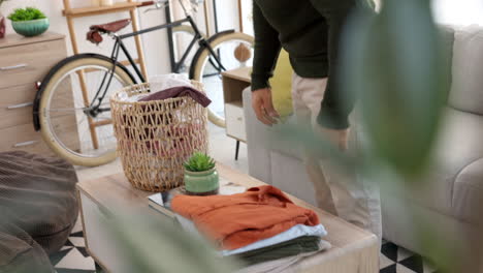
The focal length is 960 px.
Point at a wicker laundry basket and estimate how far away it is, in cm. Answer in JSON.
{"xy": [157, 137], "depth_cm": 358.8}
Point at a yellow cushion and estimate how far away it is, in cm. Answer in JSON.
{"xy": [282, 85], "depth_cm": 439.5}
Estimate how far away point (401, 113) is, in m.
1.362
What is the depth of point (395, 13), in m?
1.348
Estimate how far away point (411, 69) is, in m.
1.353
